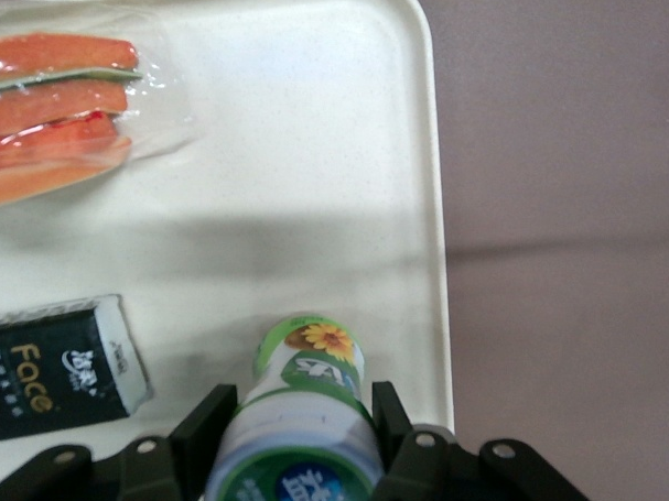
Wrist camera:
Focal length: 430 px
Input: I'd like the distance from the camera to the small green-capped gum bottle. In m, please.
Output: The depth is 0.118 m.
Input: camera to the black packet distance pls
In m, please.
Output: 0.178 m, roughly.
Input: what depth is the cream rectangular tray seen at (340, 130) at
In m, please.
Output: It's roughly 0.189 m from the lens.
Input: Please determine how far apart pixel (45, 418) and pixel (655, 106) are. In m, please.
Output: I get 0.308 m.
